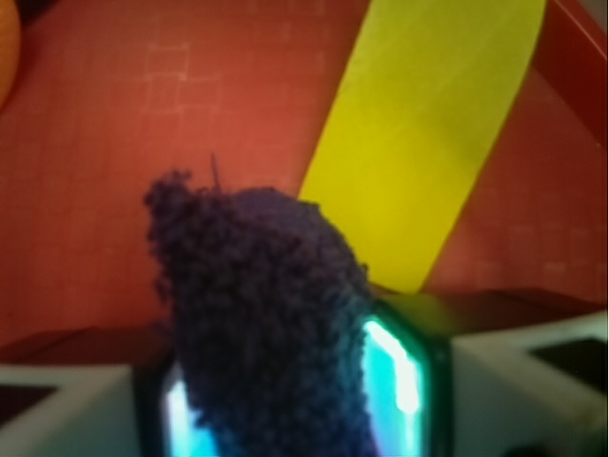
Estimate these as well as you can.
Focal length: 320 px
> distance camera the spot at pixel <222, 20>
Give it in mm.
73 millimeters
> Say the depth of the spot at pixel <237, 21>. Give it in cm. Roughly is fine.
7 centimeters
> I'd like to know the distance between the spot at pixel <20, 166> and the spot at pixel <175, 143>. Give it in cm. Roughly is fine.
4 centimeters
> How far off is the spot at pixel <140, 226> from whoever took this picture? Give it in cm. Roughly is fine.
7 centimeters
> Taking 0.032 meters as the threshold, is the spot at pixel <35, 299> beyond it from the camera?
yes
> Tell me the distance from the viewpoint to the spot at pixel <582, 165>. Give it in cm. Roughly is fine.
7 centimeters
